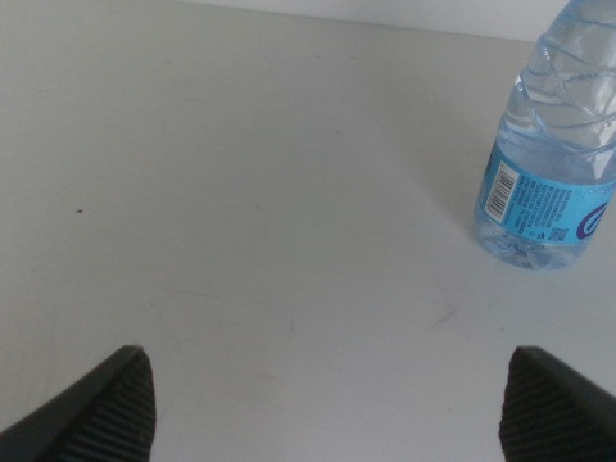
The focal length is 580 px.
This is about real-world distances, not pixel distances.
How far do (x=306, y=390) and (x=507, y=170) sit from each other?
148mm

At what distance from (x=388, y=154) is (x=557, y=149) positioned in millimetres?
142

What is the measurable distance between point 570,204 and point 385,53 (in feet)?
0.976

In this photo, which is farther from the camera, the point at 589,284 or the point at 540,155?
the point at 589,284

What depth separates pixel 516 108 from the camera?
28.4 cm

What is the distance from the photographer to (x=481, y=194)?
32.2 cm

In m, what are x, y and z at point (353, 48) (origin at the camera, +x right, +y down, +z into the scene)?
(0.042, -0.170, 0.540)

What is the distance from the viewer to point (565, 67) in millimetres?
260

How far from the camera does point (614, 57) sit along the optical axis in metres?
0.251

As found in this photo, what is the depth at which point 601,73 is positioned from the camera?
25.4cm

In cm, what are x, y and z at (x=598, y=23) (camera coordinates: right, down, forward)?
(12.4, -8.8, 25.0)

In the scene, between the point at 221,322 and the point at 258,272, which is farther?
the point at 258,272

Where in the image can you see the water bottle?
(565, 141)

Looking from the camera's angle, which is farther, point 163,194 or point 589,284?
point 163,194

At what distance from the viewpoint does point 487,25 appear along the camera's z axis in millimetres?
579

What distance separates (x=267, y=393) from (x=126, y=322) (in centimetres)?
7.5

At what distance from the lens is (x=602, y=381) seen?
0.266 meters

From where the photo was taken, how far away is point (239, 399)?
243 mm
